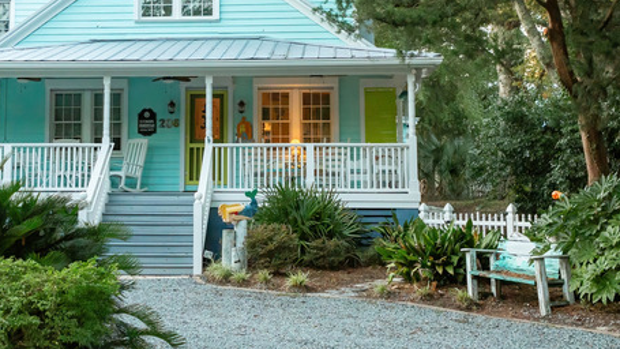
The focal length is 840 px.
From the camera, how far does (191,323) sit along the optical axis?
29.3 feet

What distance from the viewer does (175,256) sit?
44.8ft

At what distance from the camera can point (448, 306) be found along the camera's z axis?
9942 millimetres

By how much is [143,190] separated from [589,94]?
9144mm

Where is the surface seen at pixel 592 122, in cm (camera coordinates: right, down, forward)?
(420, -78, 1226)

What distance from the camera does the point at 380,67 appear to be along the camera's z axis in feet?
49.7

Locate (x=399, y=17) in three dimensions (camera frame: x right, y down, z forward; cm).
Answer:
(128, -223, 1183)

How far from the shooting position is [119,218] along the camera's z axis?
14629 mm

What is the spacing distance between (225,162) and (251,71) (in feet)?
5.68

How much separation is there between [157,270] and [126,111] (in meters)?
5.28

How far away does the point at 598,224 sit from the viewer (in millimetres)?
9123

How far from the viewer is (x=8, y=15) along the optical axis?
20774mm

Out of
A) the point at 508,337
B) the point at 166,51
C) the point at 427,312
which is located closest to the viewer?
the point at 508,337

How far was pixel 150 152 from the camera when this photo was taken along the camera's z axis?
17.5 meters

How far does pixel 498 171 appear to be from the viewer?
61.8ft

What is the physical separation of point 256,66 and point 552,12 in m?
5.28

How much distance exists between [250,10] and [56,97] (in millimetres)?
4488

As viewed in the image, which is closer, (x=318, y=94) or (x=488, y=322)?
(x=488, y=322)

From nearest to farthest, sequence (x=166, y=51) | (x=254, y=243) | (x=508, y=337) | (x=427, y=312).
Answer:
(x=508, y=337)
(x=427, y=312)
(x=254, y=243)
(x=166, y=51)

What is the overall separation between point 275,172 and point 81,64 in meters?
3.97

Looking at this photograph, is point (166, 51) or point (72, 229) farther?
point (166, 51)

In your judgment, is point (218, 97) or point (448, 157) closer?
point (218, 97)

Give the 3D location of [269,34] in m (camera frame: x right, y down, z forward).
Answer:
(-0.87, -2.99, 18.01)
